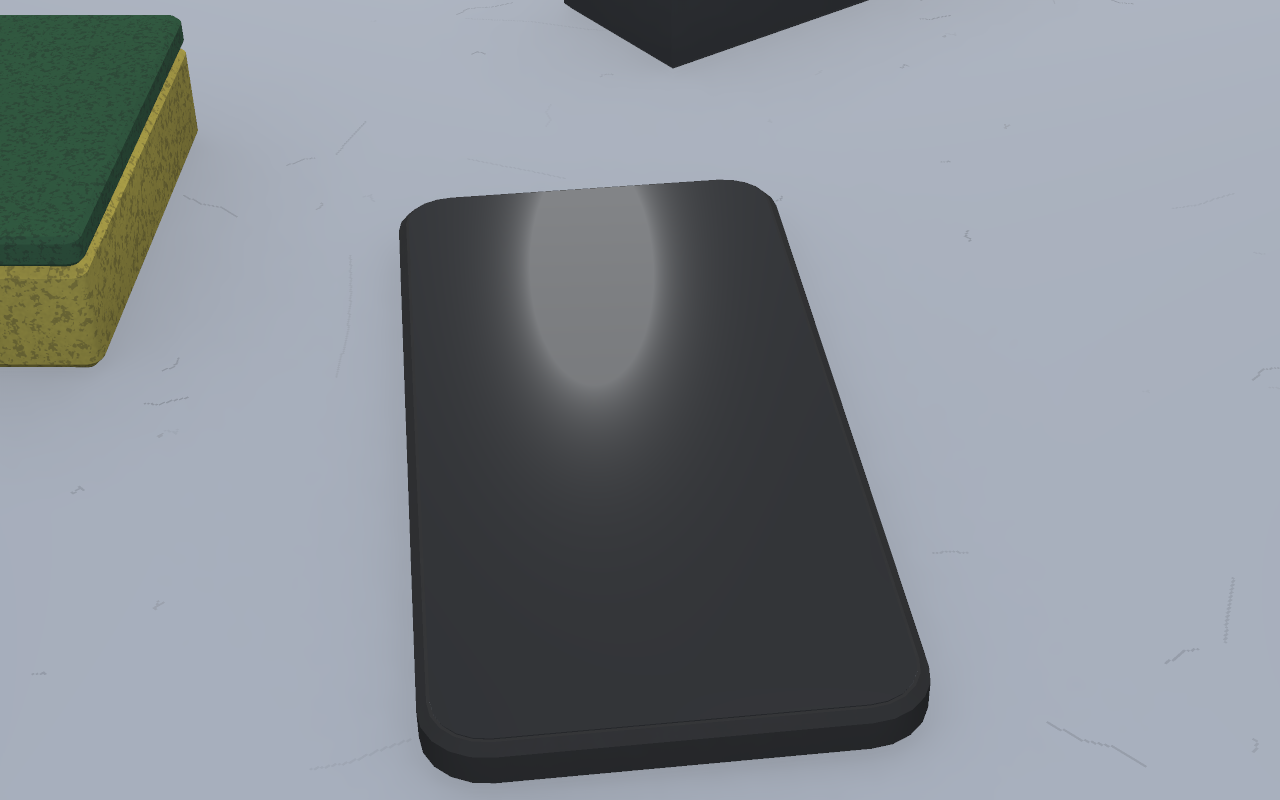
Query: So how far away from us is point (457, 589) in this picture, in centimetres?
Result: Approximately 30.6 cm.
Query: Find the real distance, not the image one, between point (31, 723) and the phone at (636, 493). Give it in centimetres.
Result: About 9.7 cm, straight-line.
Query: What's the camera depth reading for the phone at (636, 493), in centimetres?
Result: About 32.5 cm from the camera.
